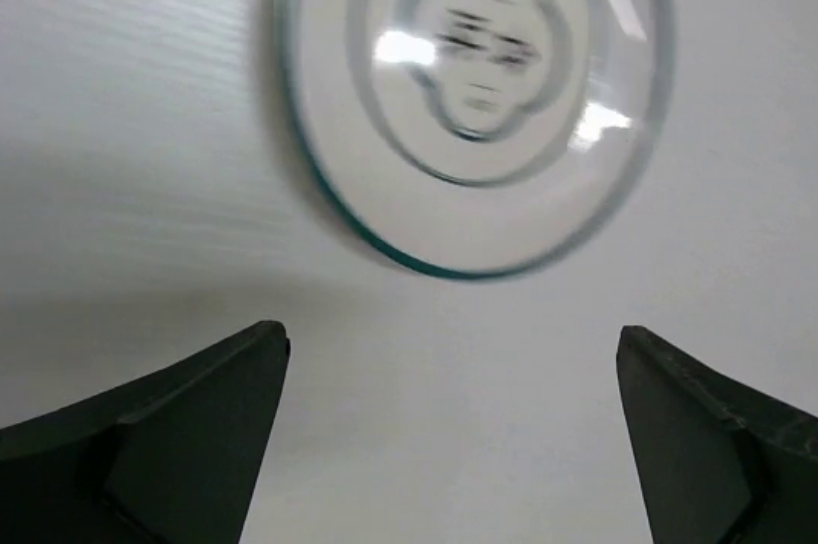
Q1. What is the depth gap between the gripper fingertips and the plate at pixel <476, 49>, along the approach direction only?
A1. 144 millimetres

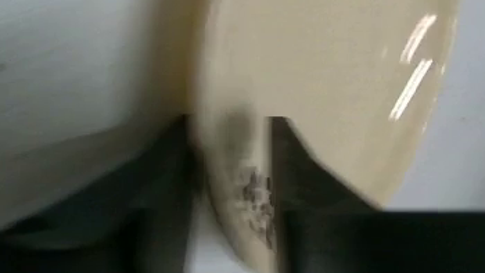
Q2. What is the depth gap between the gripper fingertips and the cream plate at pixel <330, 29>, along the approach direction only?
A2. 41 millimetres

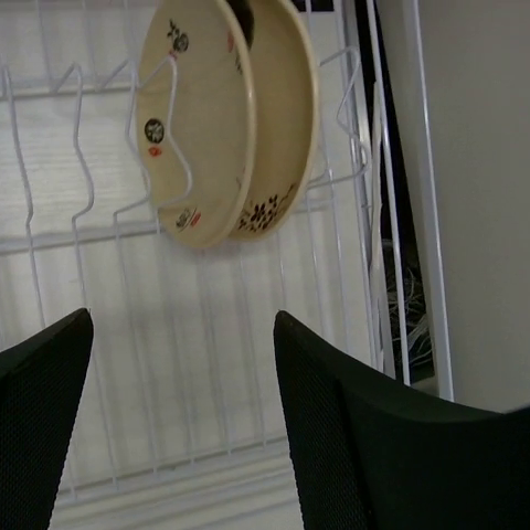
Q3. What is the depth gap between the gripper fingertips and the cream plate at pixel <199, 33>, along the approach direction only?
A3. 182 millimetres

